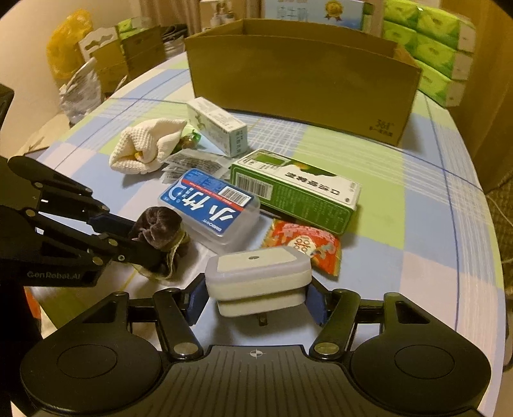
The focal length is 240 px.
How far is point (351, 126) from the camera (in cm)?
30.5
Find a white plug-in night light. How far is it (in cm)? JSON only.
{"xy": [258, 269], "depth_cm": 11.6}
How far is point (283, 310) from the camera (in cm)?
17.6
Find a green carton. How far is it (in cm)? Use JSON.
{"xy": [298, 189], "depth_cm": 19.6}
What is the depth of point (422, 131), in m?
0.33
